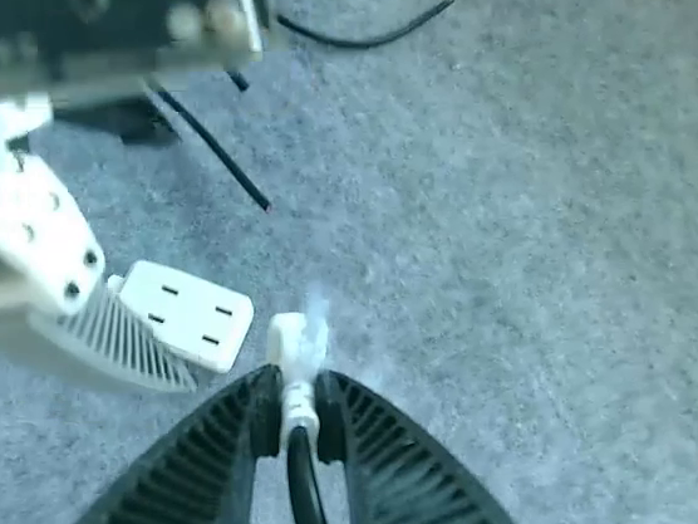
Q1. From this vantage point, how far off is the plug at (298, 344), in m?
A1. Approximately 0.133 m

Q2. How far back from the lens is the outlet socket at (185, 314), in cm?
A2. Approximately 21.0 cm

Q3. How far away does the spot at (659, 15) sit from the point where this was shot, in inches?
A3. Approximately 12.6 in

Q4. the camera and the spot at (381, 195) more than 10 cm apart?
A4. Yep

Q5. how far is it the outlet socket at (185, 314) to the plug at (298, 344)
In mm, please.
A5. Approximately 91 mm

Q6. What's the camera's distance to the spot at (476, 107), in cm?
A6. Approximately 28.0 cm

